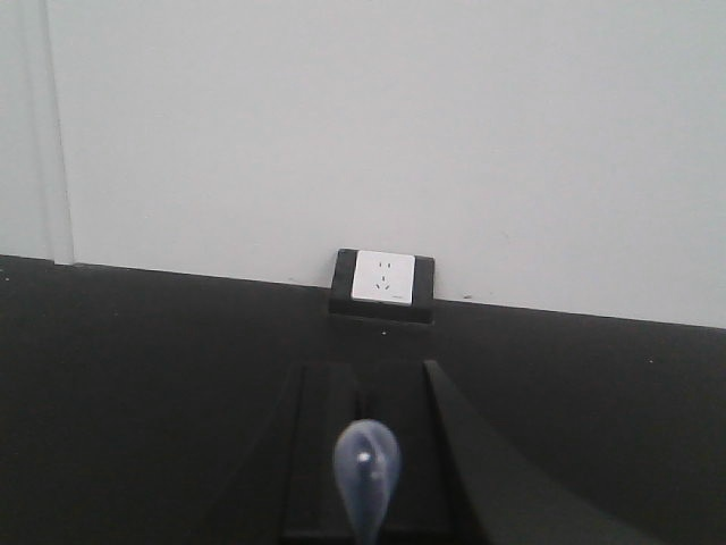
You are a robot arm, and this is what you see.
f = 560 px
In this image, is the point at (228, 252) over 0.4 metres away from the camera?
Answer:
yes
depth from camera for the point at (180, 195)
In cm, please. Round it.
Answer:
85 centimetres
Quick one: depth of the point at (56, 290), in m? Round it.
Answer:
0.80 metres
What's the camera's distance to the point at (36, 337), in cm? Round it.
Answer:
68 centimetres
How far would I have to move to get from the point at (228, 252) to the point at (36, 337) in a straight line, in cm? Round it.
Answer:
29 centimetres
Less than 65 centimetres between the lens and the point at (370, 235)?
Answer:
no
